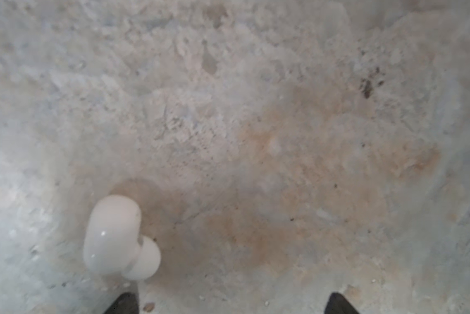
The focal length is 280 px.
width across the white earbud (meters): 0.021
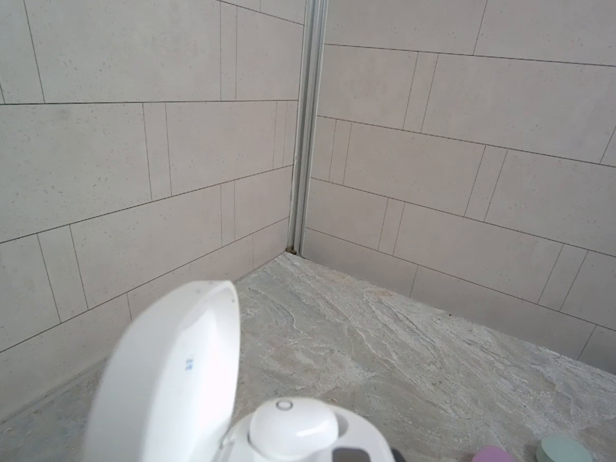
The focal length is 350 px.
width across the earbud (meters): 0.021
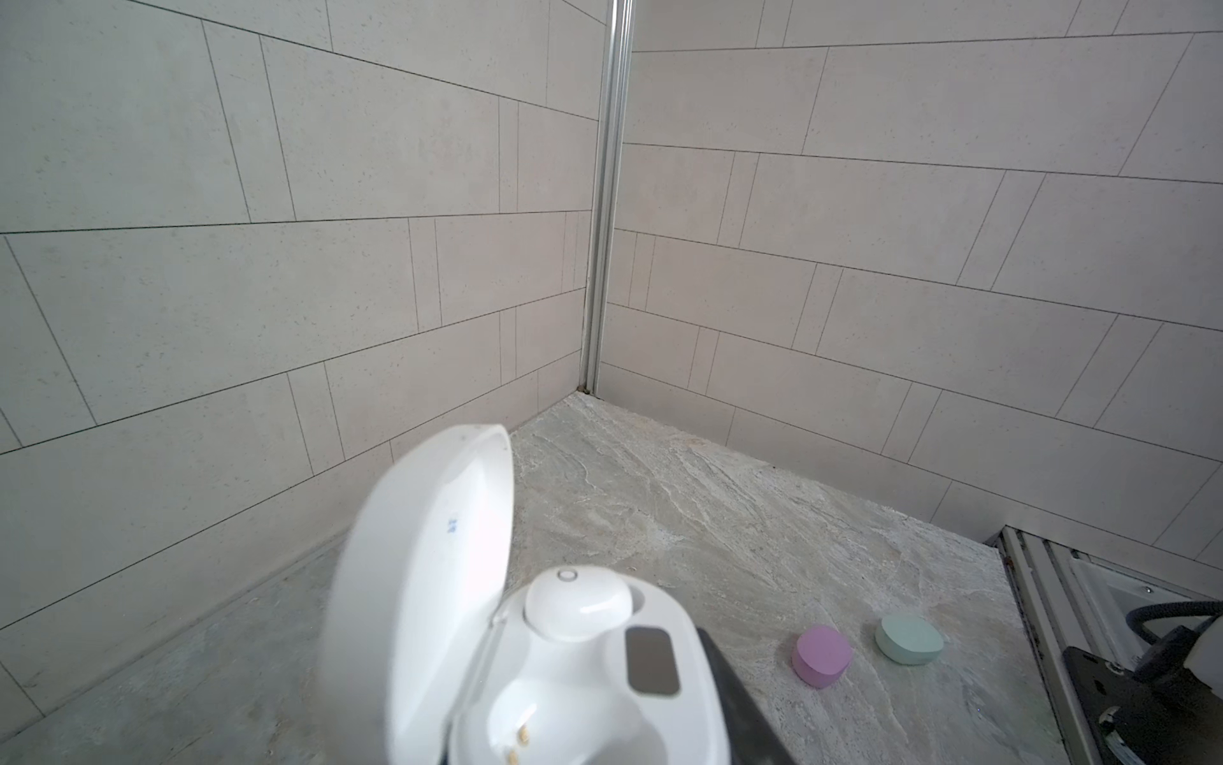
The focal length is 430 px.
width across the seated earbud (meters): 0.021
